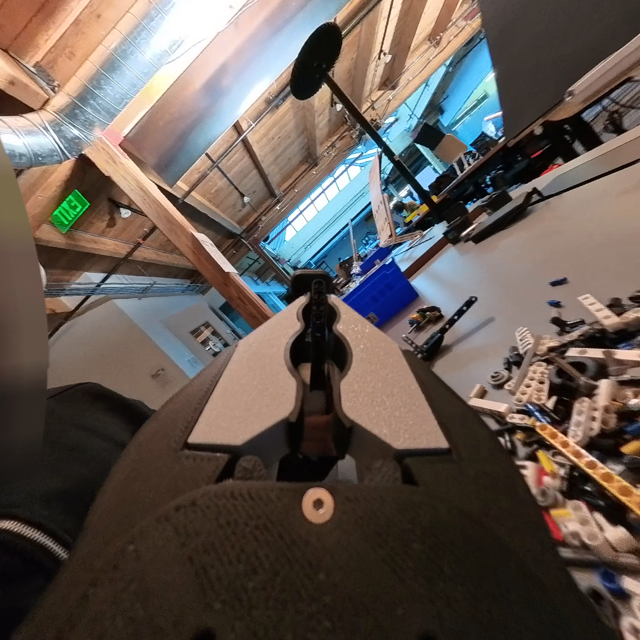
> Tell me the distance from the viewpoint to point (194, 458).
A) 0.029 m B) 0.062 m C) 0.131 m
B
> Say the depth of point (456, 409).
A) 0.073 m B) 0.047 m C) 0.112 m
A
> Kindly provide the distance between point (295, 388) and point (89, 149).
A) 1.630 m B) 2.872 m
B
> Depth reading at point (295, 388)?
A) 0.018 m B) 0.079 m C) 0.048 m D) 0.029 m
B
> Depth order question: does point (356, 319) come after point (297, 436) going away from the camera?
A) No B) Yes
B
